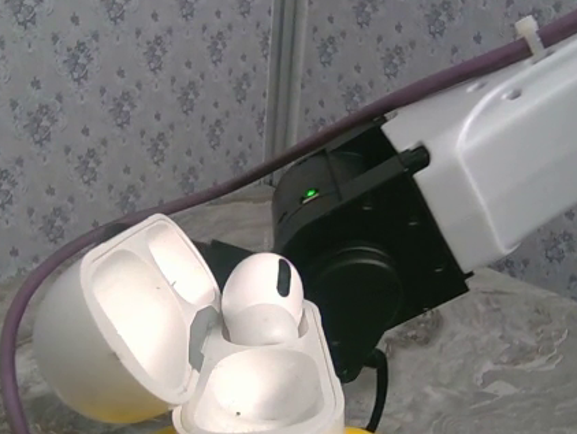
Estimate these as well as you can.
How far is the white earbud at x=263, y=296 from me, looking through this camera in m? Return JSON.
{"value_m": 0.088}

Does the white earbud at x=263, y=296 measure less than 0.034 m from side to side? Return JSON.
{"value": true}

